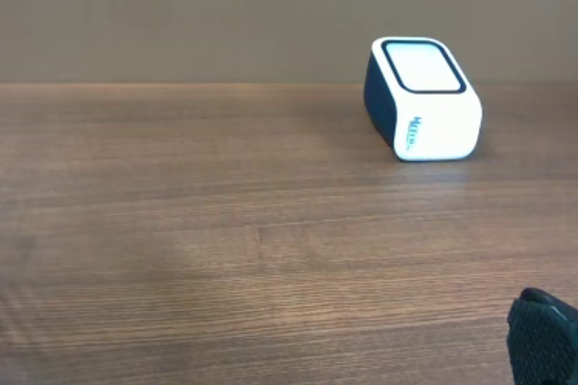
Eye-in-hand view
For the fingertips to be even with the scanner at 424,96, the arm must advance 14.8 in.
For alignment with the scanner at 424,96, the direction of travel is right.
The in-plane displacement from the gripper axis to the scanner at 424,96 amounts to 6.4 in to the right and 3.9 in down.
